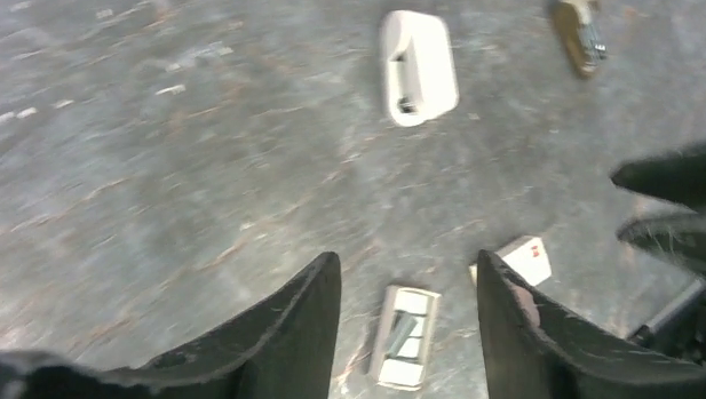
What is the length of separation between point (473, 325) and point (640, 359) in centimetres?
27.0

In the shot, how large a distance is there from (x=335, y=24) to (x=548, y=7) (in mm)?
185

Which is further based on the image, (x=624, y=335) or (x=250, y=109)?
(x=624, y=335)

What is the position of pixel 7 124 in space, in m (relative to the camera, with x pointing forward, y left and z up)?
(0.222, 0.142, 0.031)

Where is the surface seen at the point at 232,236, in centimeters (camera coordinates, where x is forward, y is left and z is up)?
(26.1, 6.0, -1.9)

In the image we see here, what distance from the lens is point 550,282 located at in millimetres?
361

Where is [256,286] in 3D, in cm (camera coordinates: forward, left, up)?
(26.5, 4.9, -4.5)

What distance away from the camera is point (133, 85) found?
243mm

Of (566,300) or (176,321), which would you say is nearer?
(176,321)

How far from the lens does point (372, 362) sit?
290mm

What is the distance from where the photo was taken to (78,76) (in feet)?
0.767

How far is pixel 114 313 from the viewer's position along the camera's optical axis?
237 millimetres

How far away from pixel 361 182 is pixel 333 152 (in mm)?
24

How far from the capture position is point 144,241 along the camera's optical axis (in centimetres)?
24.3

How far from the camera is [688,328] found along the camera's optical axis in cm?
42.6

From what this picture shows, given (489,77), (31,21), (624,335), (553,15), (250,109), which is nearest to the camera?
(31,21)

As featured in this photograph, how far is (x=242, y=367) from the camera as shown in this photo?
0.070m

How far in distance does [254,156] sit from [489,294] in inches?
6.90

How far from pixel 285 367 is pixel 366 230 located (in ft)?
0.692

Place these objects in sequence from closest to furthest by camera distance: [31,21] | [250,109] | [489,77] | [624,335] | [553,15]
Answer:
1. [31,21]
2. [250,109]
3. [489,77]
4. [553,15]
5. [624,335]

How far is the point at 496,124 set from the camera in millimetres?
340

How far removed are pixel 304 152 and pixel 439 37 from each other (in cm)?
10.1

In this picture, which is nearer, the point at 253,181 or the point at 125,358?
the point at 125,358
